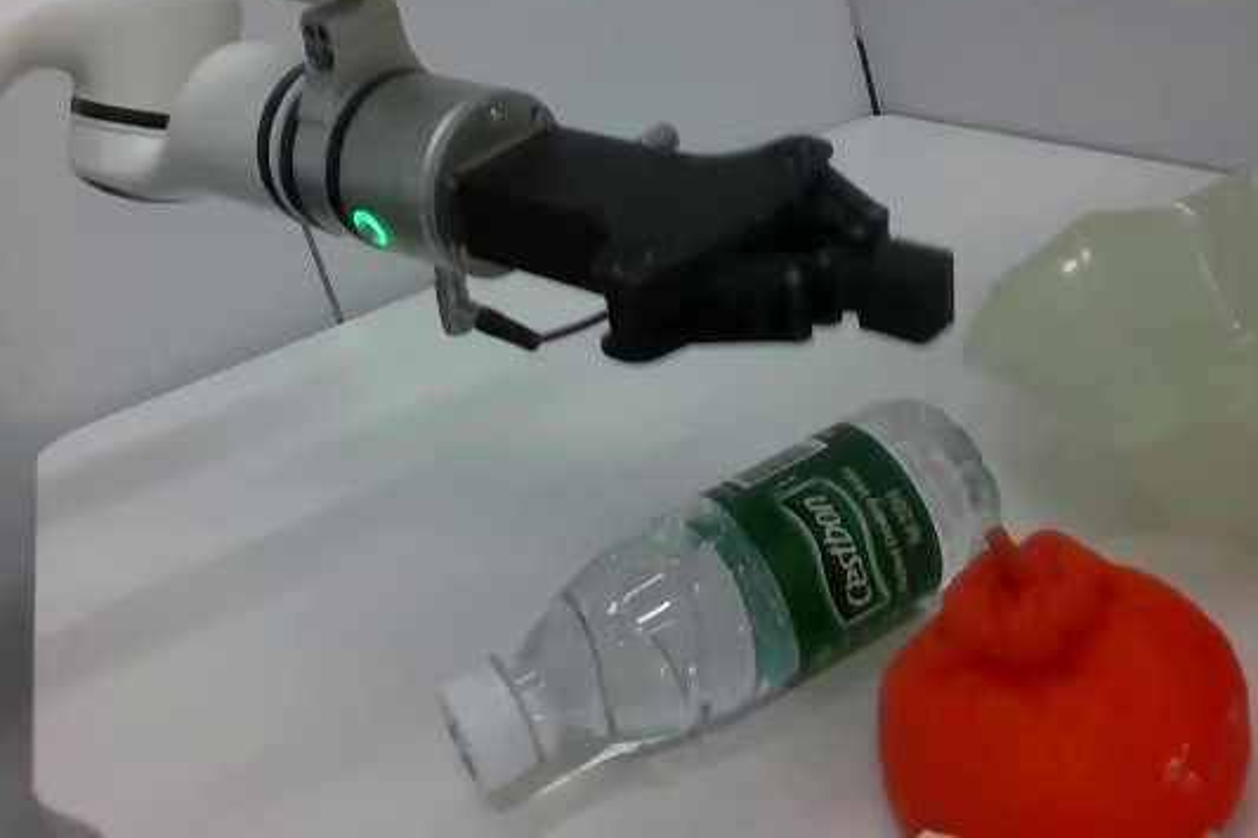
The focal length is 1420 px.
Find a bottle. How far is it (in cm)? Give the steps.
Pixel: (820, 548)
Opposite edges: (457, 743), (982, 465)
Span in pixels = √((982 − 457)² + (743 − 465)²) = 594 px
Real span ≈ 17.6 cm
Distance = focal length × real span / span in pixels = 1420 × 17.6 / 594 = 42.1 cm
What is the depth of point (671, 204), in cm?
36.4
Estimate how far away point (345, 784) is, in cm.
45.1
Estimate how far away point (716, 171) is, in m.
0.370
